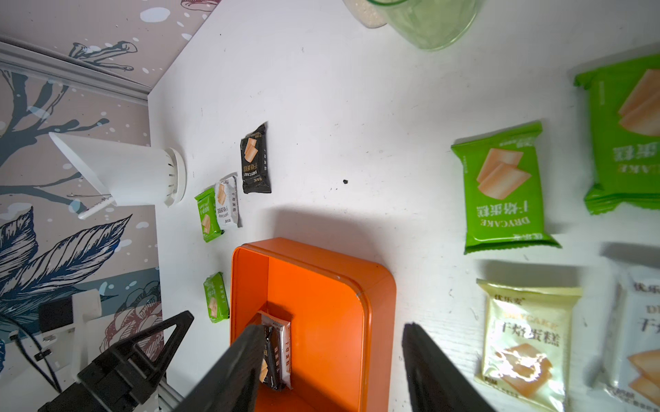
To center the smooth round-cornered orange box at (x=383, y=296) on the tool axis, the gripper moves 1.7 inches to the right and 2.5 inches down.
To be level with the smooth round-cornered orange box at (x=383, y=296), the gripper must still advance 3.1 inches.
